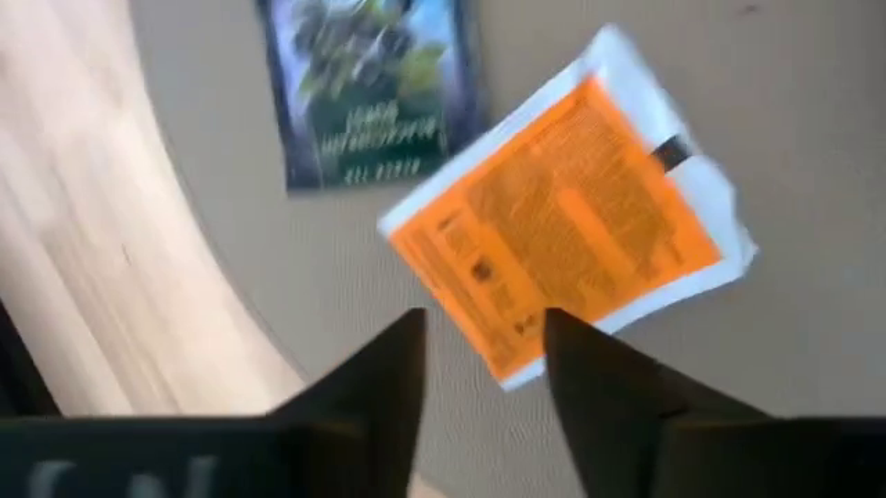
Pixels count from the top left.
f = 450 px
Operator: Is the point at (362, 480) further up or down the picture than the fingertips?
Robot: down
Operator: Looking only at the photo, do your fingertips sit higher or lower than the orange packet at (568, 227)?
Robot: lower
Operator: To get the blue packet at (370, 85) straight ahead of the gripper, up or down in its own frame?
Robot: up
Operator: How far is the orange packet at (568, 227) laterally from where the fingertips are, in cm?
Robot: right: 2.2
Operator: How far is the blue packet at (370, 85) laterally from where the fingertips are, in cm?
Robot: left: 3.3
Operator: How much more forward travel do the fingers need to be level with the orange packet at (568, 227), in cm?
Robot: 1.7
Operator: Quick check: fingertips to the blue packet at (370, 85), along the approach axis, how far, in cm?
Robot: 4.2
